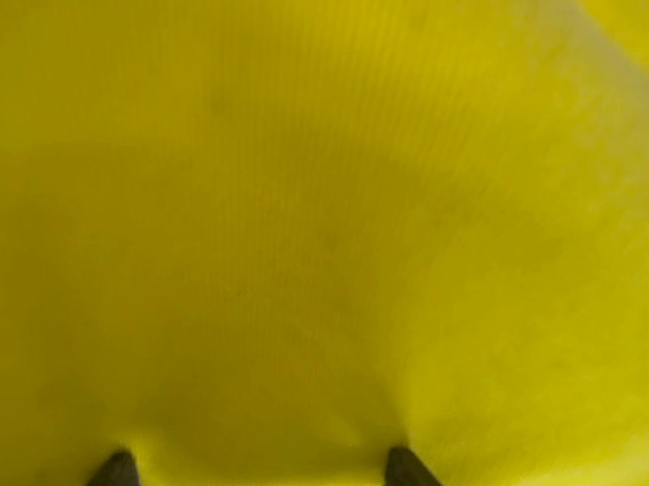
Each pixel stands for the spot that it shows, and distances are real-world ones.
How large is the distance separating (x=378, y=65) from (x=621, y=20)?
5.8 cm

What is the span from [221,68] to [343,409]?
81 millimetres

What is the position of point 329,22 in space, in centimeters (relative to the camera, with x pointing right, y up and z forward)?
(0.0, 4.0, 7.7)

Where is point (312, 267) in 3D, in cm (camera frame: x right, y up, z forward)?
(-0.4, -0.6, 9.2)

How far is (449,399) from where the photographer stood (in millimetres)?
107

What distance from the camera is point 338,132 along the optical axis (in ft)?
0.277

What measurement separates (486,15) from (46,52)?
0.087 meters

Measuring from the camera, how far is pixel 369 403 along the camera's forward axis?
10.2 centimetres

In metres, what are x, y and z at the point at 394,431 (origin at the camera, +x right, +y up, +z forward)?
(0.017, -0.046, 0.104)

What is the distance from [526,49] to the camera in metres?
0.088

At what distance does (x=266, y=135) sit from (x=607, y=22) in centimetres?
7.8

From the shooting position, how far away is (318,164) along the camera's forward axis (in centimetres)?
8.6

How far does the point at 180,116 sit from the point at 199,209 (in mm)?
19

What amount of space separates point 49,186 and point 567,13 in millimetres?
113

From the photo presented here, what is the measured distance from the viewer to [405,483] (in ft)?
0.282

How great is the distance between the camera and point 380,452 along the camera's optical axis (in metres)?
0.104

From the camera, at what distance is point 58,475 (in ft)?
0.262

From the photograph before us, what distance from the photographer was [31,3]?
0.222 ft
